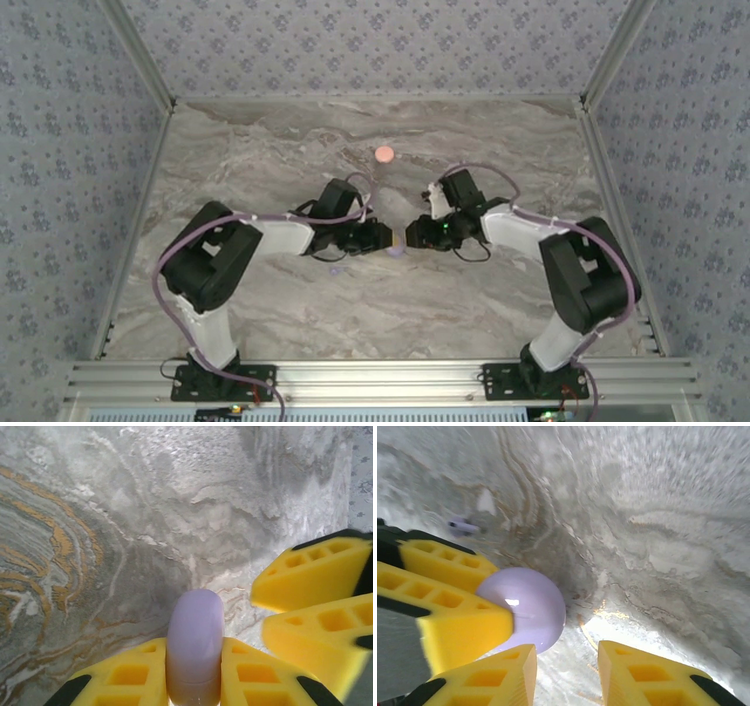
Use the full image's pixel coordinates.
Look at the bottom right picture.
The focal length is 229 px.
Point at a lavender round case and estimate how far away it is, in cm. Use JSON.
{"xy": [530, 607], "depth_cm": 10.8}
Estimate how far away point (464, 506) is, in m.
0.182
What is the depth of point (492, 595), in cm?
10.9
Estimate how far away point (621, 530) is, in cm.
11.0
